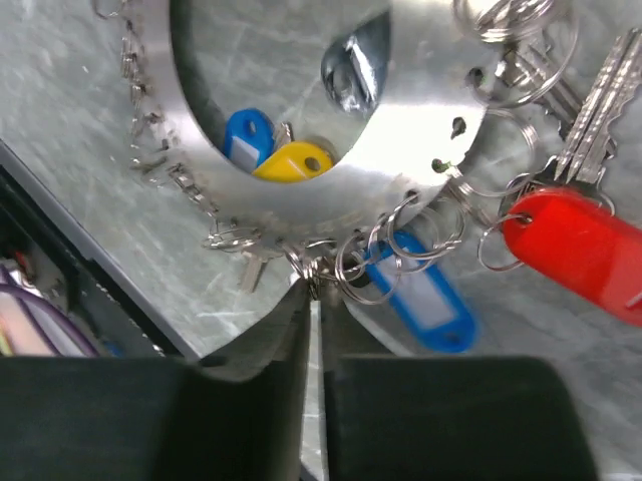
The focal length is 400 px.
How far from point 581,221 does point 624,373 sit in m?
0.049

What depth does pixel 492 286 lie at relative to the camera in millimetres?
120

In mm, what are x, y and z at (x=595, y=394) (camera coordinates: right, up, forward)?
(79, -46, 116)

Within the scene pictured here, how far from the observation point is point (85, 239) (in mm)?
284

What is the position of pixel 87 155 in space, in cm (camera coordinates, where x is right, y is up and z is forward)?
(-13.8, 4.7, 22.4)

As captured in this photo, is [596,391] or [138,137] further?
[138,137]

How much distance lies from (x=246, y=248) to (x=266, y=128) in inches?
1.86

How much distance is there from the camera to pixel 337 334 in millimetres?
91

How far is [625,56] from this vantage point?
83 millimetres

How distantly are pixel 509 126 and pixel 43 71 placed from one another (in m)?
0.239

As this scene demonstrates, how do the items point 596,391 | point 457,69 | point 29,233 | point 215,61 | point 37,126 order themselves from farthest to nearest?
point 29,233, point 37,126, point 215,61, point 596,391, point 457,69

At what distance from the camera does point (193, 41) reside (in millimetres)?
145

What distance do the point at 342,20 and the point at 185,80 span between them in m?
0.075

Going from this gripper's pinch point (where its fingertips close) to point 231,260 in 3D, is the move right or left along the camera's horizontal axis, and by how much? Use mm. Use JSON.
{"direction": "left", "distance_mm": 41}

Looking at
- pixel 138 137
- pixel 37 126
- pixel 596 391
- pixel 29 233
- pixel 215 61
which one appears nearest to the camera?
pixel 596 391

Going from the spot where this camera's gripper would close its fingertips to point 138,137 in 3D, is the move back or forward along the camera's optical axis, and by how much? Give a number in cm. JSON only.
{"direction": "forward", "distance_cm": 4.0}

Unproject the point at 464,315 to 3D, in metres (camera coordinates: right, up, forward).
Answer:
(0.043, -0.024, 0.124)

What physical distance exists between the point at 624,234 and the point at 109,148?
224 millimetres

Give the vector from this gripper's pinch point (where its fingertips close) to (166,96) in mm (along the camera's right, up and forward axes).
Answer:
(-58, 74, 3)

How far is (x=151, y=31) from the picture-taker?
145 millimetres

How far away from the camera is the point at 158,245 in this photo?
220 millimetres

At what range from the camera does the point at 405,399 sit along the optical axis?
3.2 centimetres

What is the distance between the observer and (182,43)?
149 millimetres

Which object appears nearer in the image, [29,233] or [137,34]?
[137,34]

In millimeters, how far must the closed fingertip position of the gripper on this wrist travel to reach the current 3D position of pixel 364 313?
23

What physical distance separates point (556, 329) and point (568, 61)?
7.3cm

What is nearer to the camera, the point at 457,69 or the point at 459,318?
the point at 457,69
